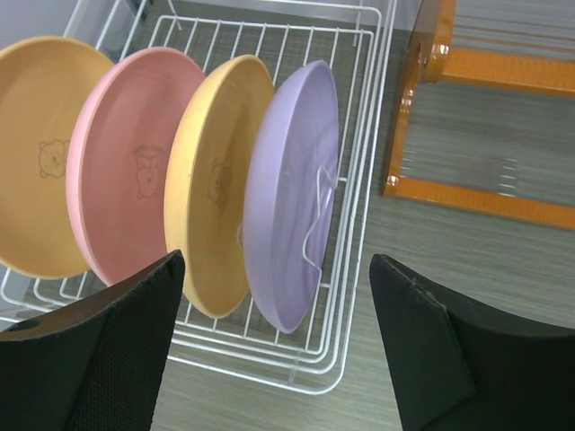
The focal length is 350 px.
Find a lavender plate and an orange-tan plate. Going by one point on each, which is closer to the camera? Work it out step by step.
Lavender plate: pixel (274, 278), depth ≈ 19.9 cm
Orange-tan plate: pixel (48, 74), depth ≈ 27.2 cm
Depths: 19.9 < 27.2
Answer: lavender plate
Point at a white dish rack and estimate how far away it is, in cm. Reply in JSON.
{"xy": [238, 345], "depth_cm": 34.6}
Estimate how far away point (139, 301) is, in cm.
10.2
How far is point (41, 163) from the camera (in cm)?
28.7
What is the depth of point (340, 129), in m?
0.393
